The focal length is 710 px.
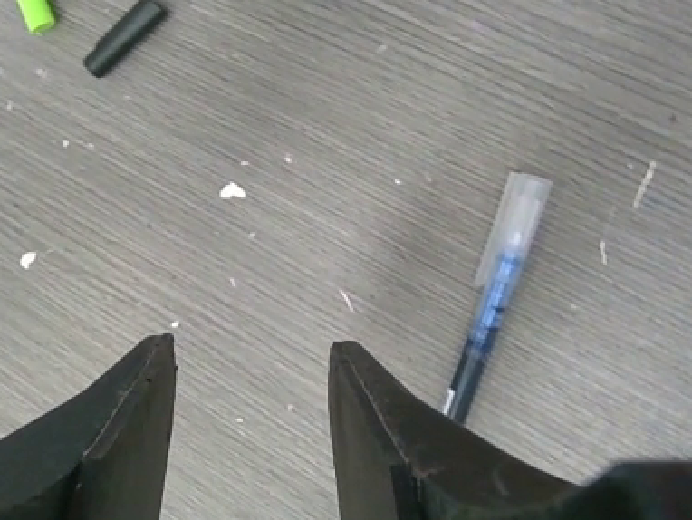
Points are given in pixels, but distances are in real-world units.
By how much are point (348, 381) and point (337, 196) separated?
0.173 m

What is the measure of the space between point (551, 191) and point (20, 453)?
0.223m

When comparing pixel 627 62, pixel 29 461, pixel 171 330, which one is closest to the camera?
pixel 29 461

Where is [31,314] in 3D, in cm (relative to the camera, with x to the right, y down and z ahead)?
(-14.7, 2.5, 31.8)

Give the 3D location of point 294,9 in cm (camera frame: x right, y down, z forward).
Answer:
(-2.1, -9.9, 28.0)

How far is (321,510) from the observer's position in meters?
0.296

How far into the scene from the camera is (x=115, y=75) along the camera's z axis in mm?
299

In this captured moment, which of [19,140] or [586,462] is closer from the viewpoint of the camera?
[586,462]

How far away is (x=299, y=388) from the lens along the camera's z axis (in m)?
0.293

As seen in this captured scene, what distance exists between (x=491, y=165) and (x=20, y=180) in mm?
207

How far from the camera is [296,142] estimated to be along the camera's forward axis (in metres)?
0.285

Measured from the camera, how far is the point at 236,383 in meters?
0.299

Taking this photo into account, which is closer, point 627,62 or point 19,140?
point 627,62

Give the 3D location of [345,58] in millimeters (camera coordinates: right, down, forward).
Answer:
(-1, -78, 278)

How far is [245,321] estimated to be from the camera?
296 mm

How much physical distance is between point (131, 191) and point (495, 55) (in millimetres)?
158

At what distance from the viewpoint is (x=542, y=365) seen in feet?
0.896

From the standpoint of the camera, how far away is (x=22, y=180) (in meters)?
0.312

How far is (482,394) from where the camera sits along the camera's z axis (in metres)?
0.279

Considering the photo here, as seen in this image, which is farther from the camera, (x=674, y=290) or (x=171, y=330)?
(x=171, y=330)

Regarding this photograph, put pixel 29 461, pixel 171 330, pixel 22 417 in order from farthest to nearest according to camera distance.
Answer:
pixel 22 417
pixel 171 330
pixel 29 461

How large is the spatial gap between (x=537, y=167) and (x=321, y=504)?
15.9 cm
